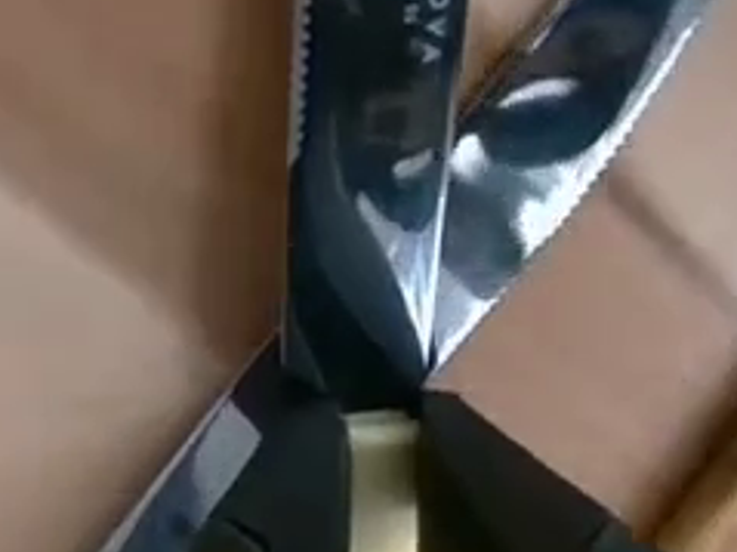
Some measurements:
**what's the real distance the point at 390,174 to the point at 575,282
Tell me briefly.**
2.6 cm

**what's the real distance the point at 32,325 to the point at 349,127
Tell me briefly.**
3.8 cm

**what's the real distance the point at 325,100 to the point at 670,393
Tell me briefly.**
5.4 cm

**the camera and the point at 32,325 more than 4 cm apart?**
Yes.

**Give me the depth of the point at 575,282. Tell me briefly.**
Approximately 10.6 cm.

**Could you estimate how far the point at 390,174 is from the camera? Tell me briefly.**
Roughly 9.3 cm.

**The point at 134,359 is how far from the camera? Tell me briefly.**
The point at 134,359 sits about 10.3 cm away.

